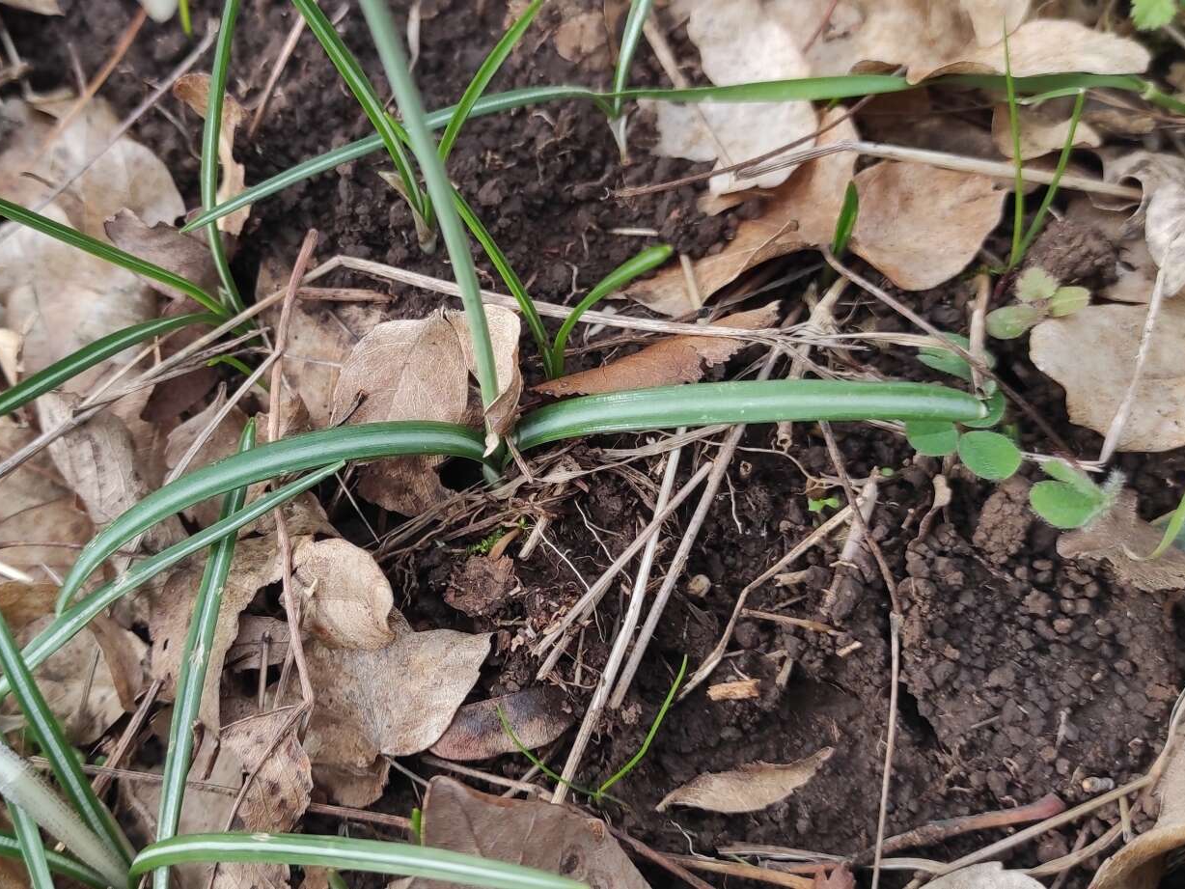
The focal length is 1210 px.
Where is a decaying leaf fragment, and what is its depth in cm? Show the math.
Position in the image: (746, 785)
Edges: (655, 807), (831, 755)
Apparent size = √((831 − 655)² + (807 − 755)²) = 184 px
Real size ≈ 3.8 cm
Depth = focal length × real size / apparent size = 1210 × 3.8 / 184 = 25.0 cm
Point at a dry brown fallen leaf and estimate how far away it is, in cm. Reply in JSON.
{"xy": [1174, 370], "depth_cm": 25.5}
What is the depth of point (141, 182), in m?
0.324
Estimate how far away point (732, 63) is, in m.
0.297
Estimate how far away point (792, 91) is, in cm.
28.1
